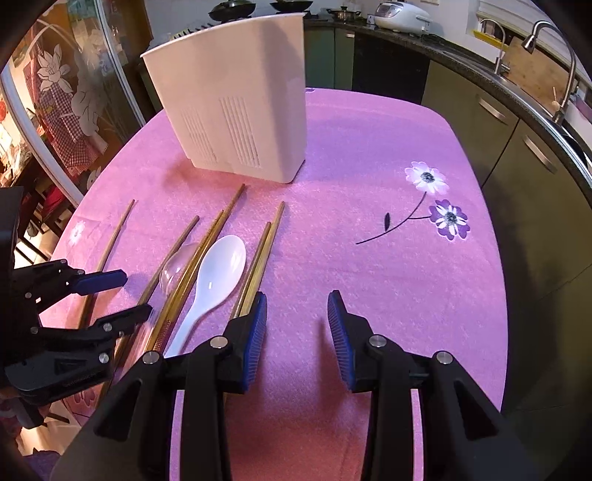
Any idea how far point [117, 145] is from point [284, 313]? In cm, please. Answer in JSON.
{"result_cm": 117.4}
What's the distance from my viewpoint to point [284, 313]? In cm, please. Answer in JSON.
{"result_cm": 15.8}
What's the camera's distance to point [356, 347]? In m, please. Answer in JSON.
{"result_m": 0.078}
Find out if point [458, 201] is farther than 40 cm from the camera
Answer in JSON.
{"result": false}
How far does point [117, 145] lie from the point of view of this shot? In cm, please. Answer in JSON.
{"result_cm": 77.5}
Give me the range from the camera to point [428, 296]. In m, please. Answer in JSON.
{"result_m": 0.153}
